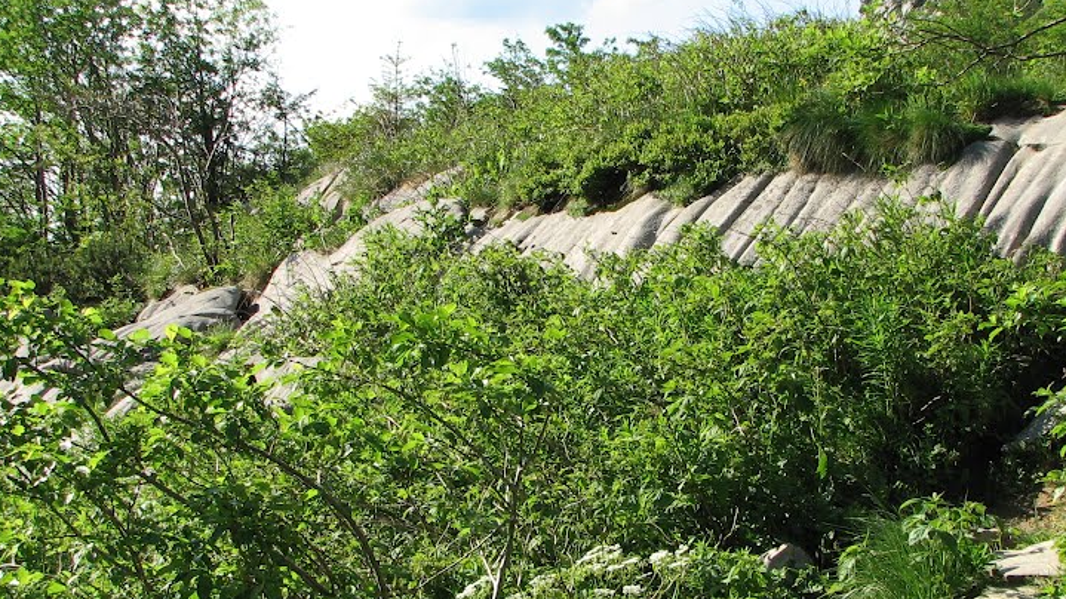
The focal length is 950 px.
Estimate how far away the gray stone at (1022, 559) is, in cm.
411.7
